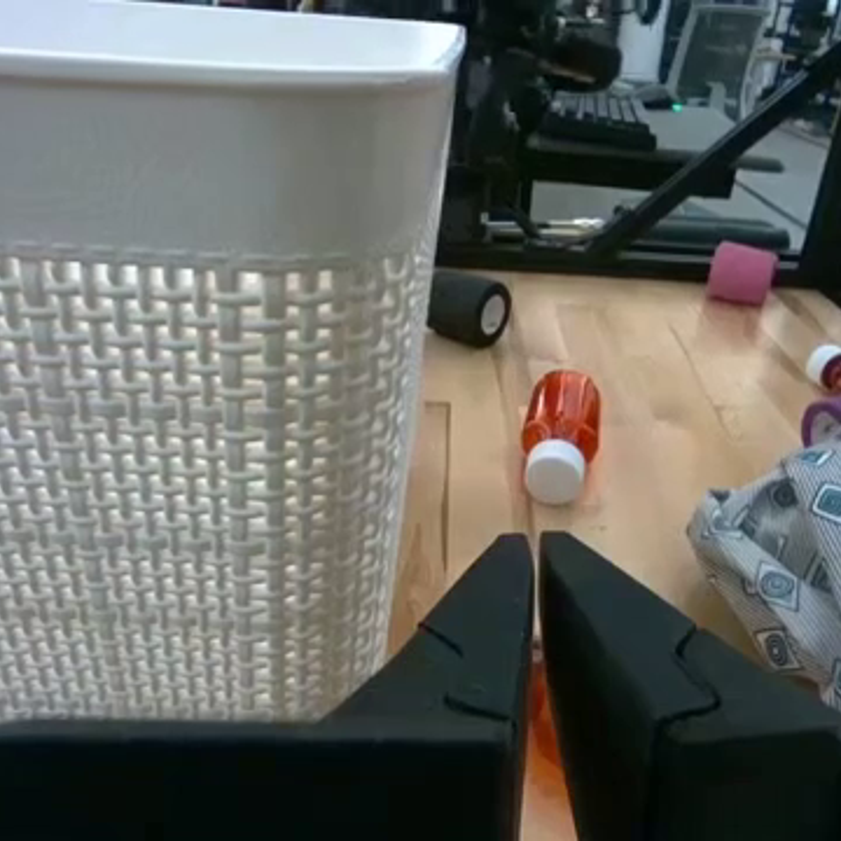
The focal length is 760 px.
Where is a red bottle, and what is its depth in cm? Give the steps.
Location: (559, 440)
Opposite edges: (522, 436), (596, 436)
Size in pixels = 596 - 522 = 74 px
True size: about 4.0 cm
Depth = focal length * true size / size in pixels = 760 * 4.0 / 74 = 41.1 cm
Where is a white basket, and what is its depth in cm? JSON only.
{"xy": [75, 202], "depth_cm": 10.3}
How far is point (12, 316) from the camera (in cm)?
11.2
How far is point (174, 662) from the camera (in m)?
0.154
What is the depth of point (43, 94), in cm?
9.4
